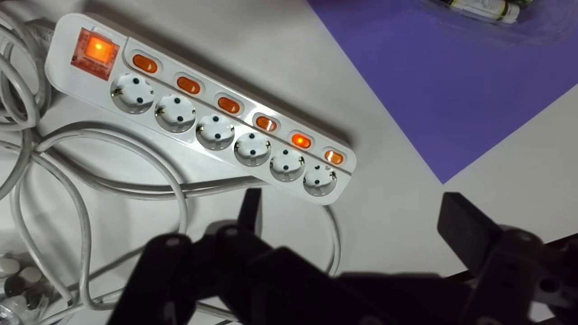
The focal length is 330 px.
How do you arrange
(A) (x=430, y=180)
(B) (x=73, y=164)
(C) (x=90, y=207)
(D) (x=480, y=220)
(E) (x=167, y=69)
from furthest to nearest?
(A) (x=430, y=180)
(C) (x=90, y=207)
(B) (x=73, y=164)
(E) (x=167, y=69)
(D) (x=480, y=220)

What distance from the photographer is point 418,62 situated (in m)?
0.370

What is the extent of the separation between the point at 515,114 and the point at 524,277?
0.398 meters

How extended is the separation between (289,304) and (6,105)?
371mm

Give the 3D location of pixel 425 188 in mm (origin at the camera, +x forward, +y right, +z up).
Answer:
(437, 178, -32)

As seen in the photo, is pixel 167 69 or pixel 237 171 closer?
pixel 167 69

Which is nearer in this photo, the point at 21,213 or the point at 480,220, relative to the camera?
the point at 480,220

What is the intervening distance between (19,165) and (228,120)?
0.677 ft

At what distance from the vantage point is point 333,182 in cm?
38.2

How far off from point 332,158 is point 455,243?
0.224m

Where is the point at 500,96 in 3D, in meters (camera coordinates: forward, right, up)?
(0.397, 0.251, 0.081)

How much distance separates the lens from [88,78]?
303 millimetres

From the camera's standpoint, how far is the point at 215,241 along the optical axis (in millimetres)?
112

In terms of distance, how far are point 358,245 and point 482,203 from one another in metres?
0.180

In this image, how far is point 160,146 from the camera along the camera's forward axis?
375 millimetres

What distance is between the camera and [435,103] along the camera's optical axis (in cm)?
39.1

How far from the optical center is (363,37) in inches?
13.91

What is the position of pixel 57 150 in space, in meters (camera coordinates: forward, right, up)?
(0.361, -0.253, 0.015)

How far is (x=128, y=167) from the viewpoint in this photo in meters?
0.379

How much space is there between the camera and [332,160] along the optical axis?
36.5 centimetres

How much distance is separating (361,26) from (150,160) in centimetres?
26.8

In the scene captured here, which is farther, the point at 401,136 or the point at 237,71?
the point at 401,136

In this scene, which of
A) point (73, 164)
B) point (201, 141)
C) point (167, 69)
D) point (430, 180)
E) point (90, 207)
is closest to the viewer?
point (167, 69)
